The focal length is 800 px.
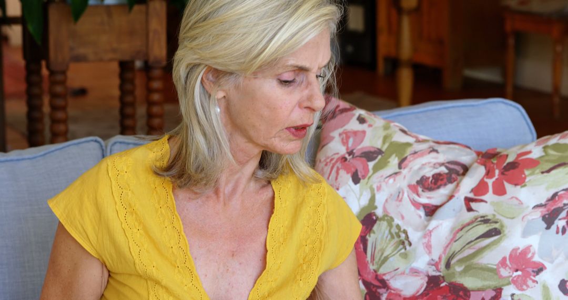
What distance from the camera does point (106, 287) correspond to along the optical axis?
1.33 meters

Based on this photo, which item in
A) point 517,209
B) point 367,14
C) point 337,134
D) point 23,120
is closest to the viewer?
point 517,209

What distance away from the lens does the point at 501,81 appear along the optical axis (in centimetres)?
623

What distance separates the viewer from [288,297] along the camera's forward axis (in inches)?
54.5

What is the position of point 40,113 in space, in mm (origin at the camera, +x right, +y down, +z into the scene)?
(-1030, -153, 3381)

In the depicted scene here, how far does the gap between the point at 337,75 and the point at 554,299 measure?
4.71 meters

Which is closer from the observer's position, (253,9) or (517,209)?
(253,9)

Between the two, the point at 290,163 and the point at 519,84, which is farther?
the point at 519,84

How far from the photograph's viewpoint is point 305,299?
4.66ft

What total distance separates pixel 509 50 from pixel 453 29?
74cm

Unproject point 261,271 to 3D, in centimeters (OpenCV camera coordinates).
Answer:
(-4, 21, 138)

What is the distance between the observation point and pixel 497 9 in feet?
19.8

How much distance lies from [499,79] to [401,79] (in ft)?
7.98

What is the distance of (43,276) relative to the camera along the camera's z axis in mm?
1500

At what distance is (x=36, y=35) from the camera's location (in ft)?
7.89

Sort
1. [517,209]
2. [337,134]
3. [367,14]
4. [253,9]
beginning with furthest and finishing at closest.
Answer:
1. [367,14]
2. [337,134]
3. [517,209]
4. [253,9]

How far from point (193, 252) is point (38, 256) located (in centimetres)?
35

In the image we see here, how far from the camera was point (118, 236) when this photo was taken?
4.17ft

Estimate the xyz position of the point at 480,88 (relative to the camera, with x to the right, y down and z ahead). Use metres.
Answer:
(1.47, -0.46, 5.96)

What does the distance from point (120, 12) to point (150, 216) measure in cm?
143

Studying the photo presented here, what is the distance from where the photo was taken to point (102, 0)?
8.48 ft

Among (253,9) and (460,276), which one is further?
(460,276)

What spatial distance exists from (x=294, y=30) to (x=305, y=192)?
14.2 inches
